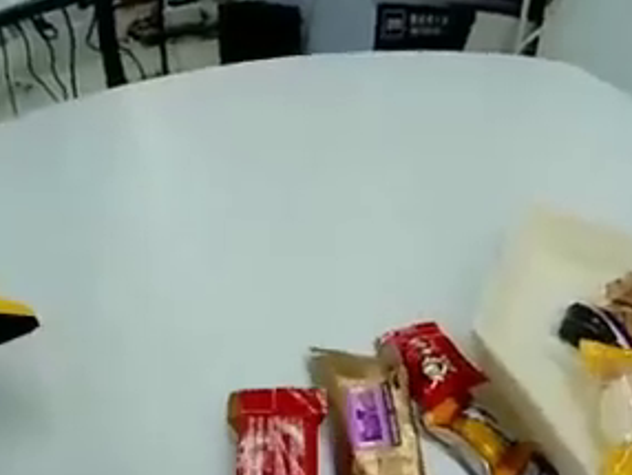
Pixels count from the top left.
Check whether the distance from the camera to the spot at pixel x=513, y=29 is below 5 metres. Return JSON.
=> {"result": true}
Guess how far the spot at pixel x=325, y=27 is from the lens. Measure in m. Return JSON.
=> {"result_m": 2.15}
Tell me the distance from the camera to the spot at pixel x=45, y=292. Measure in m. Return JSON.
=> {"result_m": 0.22}
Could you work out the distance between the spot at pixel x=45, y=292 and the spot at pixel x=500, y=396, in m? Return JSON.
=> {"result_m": 0.23}
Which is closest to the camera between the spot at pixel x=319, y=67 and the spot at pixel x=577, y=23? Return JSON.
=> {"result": "spot at pixel x=319, y=67"}
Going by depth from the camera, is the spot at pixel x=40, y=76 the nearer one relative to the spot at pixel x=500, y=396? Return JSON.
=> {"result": false}
